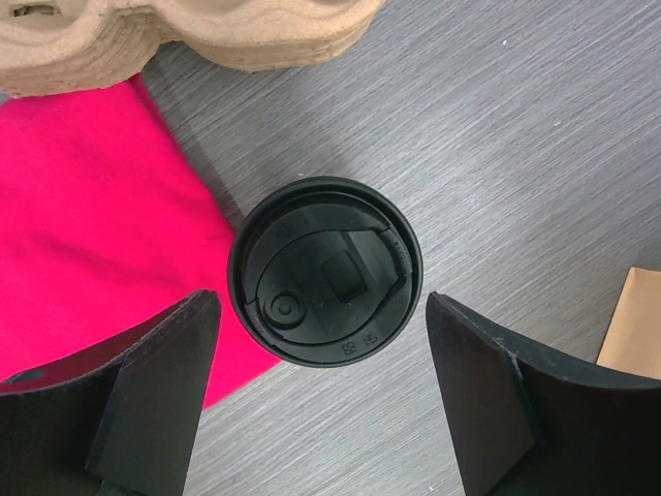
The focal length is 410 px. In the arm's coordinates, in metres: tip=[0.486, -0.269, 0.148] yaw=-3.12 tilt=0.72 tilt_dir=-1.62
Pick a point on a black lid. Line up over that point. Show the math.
Black lid: at (324, 271)
Where the gripper would land: (319, 286)
Offset right in the picture ≈ 0.002 m
Offset up in the picture ≈ 0.007 m
Picture right, in the arm's axes = (cos(yaw), sin(yaw)) = (cos(-3.12), sin(-3.12)) = (-1.000, -0.022)
Picture up, in the arm's axes = (-sin(yaw), cos(yaw)) = (0.022, -1.000)
Move = offset right × picture right + offset up × picture up = 0.002 × (-1.000, -0.022) + 0.007 × (0.022, -1.000) = (-0.002, -0.007) m
Goal = tip + move = (0.486, -0.269) + (-0.002, -0.007) = (0.484, -0.276) m
Length of the move = √((-0.002)² + (-0.007)²) = 0.007 m
Lined up before the move (within 0.02 m)? 0.007 < 0.02, so yes
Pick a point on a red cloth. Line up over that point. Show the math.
Red cloth: at (83, 206)
Where the gripper would land: (319, 286)
Offset right in the picture ≈ -0.133 m
Offset up in the picture ≈ 0.030 m
Picture right, in the arm's axes = (cos(yaw), sin(yaw)) = (cos(-3.12), sin(-3.12)) = (-1.000, -0.022)
Picture up, in the arm's axes = (-sin(yaw), cos(yaw)) = (0.022, -1.000)
Move = offset right × picture right + offset up × picture up = -0.133 × (-1.000, -0.022) + 0.030 × (0.022, -1.000) = (0.134, -0.027) m
Goal = tip + move = (0.486, -0.269) + (0.134, -0.027) = (0.620, -0.296) m
Length of the move = √(0.134² + (-0.027)²) = 0.137 m
Lined up before the move (within 0.02 m)? 0.137 ≥ 0.02, so no
